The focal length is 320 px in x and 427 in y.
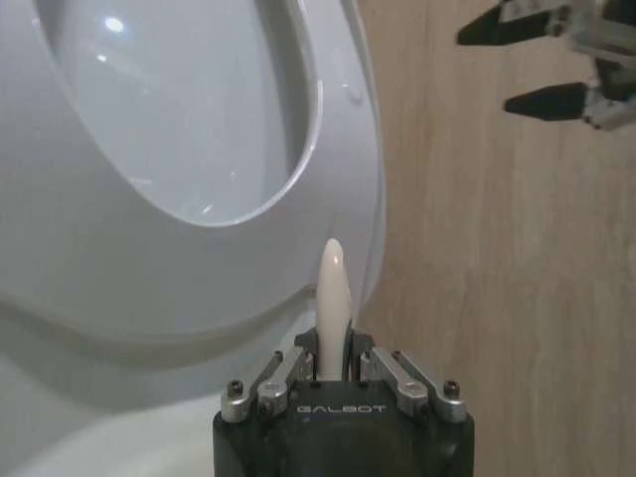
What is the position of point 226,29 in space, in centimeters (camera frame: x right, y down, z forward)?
(-8.8, -14.9, 30.3)

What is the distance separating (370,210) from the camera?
0.341 metres

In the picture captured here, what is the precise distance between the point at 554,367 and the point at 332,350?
47.0 cm

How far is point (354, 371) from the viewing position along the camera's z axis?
7.08 inches

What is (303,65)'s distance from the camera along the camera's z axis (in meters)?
0.309

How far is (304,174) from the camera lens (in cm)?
28.2

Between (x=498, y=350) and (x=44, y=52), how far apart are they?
0.620m

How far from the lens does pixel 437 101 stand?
0.660 meters

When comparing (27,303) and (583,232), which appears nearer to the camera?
(27,303)

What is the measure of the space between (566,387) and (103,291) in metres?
0.583

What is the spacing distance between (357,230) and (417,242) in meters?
0.377

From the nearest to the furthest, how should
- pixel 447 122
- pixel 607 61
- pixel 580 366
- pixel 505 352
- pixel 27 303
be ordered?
pixel 27 303 → pixel 607 61 → pixel 580 366 → pixel 505 352 → pixel 447 122

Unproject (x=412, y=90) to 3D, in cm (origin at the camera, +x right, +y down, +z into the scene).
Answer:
(20.4, -24.7, 70.8)

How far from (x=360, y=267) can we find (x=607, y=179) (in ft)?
1.274

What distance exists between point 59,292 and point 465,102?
2.124 feet

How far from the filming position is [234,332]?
27.6 cm

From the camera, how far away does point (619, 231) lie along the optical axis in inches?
17.22

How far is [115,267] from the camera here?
0.199 metres

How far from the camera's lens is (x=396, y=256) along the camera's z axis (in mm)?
707

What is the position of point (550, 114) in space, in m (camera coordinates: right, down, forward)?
(0.213, -0.087, 0.296)

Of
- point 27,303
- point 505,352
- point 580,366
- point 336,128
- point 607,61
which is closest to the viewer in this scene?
point 27,303

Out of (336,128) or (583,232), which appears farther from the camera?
(583,232)

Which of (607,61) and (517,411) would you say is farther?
(517,411)
